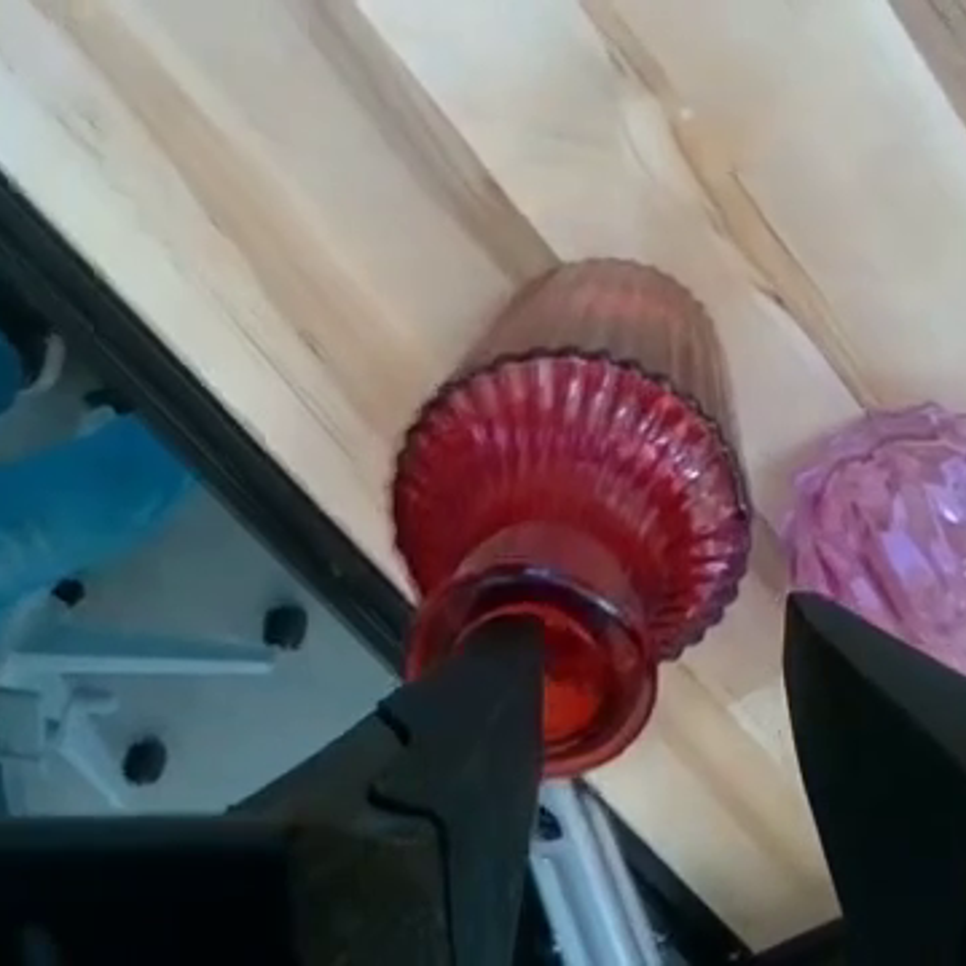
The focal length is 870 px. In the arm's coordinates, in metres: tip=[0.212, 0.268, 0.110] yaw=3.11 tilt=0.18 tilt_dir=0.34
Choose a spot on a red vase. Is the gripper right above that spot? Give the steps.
Red vase: at (570, 481)
Spot straight below the gripper: (677, 576)
Error right in the picture ≈ -0.015 m
Error up in the picture ≈ 0.012 m
Picture right, in the arm's axes = (cos(yaw), sin(yaw)) = (cos(3.11), sin(3.11)) = (-1.000, 0.032)
Picture up, in the arm's axes = (-sin(yaw), cos(yaw)) = (-0.032, -1.000)
Move = error right · picture right + error up · picture up = -0.015 · (-1.000, 0.032) + 0.012 · (-0.032, -1.000) = (0.015, -0.012) m
New position = tip + move = (0.212, 0.268) + (0.015, -0.012) = (0.227, 0.256) m
Length of the move = √(0.015² + (-0.012)²) = 0.019 m
Lined up (within 0.02 m)? 0.019 < 0.02, so yes
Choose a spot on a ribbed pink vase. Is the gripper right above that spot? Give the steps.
Ribbed pink vase: at (937, 527)
Spot straight below the gripper: (677, 576)
Error right in the picture ≈ 0.054 m
Error up in the picture ≈ -0.025 m (measured in the arm's xy plane; from this camera angle, the point appears above the landing spot)
Picture right, in the arm's axes = (cos(yaw), sin(yaw)) = (cos(3.11), sin(3.11)) = (-1.000, 0.032)
Picture up, in the arm's axes = (-sin(yaw), cos(yaw)) = (-0.032, -1.000)
Move = error right · picture right + error up · picture up = 0.054 · (-1.000, 0.032) + (-0.025) · (-0.032, -1.000) = (-0.053, 0.027) m
New position = tip + move = (0.212, 0.268) + (-0.053, 0.027) = (0.159, 0.295) m
Length of the move = √((-0.053)² + 0.027²) = 0.059 m
Lined up (within 0.02 m)? 0.059 ≥ 0.02, so no
